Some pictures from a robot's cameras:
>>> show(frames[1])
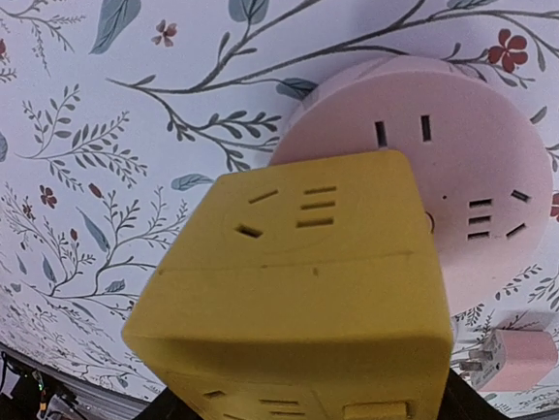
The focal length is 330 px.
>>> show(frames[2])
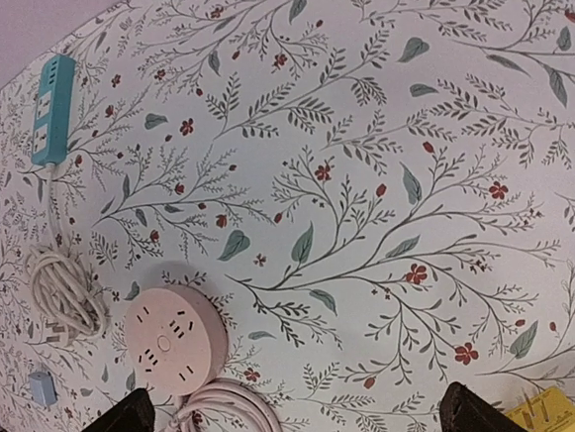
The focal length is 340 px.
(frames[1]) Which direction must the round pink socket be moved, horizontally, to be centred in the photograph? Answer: left
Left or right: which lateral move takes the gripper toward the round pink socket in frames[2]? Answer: left
